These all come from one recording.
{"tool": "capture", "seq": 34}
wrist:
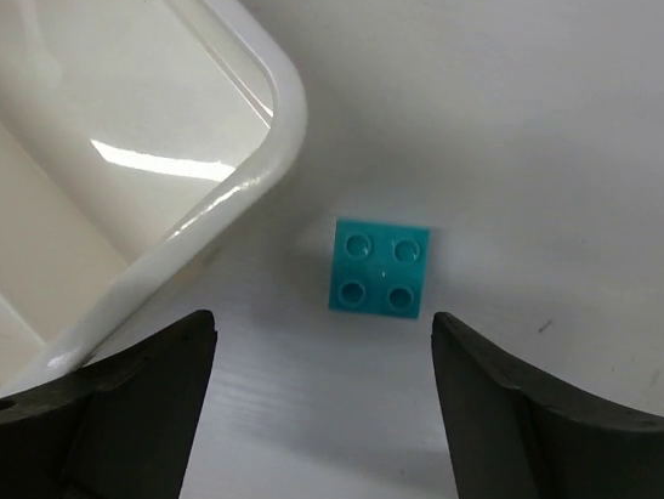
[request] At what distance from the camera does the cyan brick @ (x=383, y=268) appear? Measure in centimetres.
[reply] approximately 16.1cm
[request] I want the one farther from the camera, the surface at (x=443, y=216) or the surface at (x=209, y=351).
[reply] the surface at (x=443, y=216)
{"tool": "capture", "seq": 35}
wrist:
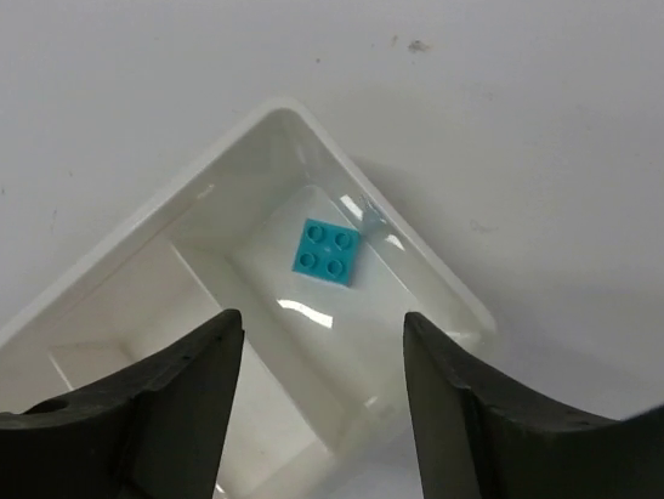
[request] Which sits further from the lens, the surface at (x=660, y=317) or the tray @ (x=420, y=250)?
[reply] the surface at (x=660, y=317)
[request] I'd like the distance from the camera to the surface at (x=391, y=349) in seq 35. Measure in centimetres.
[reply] approximately 27.3cm
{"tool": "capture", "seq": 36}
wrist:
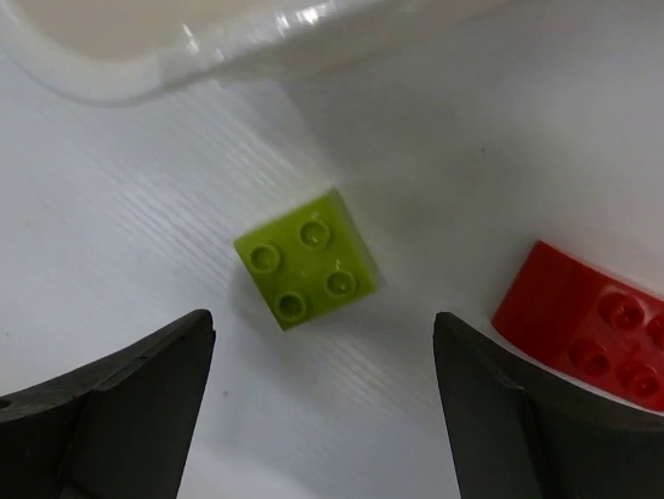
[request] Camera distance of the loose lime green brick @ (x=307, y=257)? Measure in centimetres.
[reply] approximately 13.7cm
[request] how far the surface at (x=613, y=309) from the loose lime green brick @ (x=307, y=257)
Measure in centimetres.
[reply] approximately 8.8cm
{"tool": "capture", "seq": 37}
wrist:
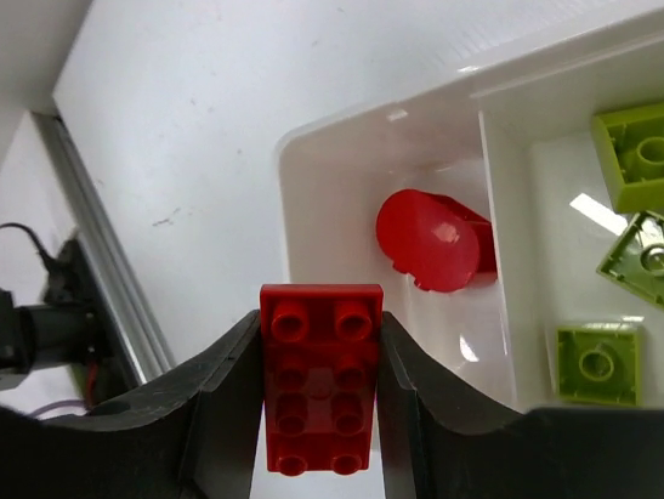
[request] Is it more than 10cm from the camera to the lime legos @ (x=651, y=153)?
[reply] yep
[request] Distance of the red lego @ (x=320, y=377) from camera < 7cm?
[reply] nope
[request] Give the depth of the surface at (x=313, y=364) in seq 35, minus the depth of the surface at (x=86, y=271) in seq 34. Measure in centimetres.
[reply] 9.5cm
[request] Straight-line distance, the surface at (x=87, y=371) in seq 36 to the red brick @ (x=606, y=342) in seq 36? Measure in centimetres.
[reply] approximately 13.4cm
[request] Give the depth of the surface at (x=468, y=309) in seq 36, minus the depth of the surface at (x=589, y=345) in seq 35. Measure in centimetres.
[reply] -10.5cm
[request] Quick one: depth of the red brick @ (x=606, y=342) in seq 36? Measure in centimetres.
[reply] approximately 13.5cm
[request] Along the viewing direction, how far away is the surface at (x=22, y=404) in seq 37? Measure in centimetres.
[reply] approximately 59.4cm
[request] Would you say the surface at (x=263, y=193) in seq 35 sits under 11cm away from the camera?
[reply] nope
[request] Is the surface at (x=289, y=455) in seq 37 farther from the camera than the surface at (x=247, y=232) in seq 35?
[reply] nope
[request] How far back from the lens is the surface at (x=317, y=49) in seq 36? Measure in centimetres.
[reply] approximately 13.6cm
